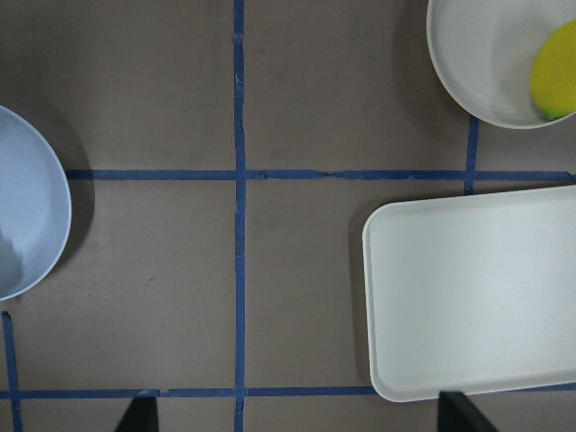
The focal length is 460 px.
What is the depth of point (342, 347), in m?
0.506
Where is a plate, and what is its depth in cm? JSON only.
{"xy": [2, 170], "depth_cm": 45.8}
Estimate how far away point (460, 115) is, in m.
0.468
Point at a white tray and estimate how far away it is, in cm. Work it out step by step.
Location: (471, 274)
Opposite edges: (464, 197), (484, 391)
Apparent size = sqrt((484 - 464)**2 + (391 - 197)**2) = 195 px
True size ~ 22.3 cm
Depth = focal length * true size / apparent size = 460 * 22.3 / 195 = 52.6 cm
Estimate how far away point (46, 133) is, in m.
0.456
